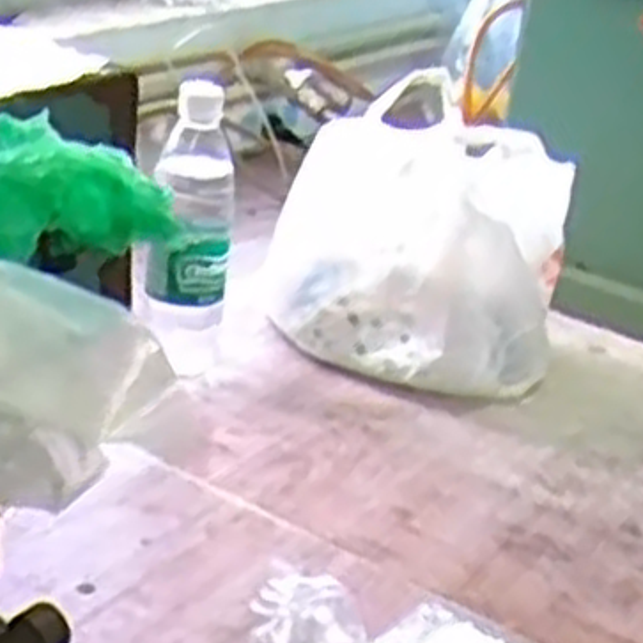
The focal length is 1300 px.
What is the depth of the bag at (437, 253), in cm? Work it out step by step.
Edge pixels: (442, 66), (442, 394)
Real span ≈ 26.0 cm
Span in the image = 394 − 66 = 328 px
Distance from the camera = focal length × real span ÷ span in the image = 1300 × 26.0 ÷ 328 = 103.0 cm
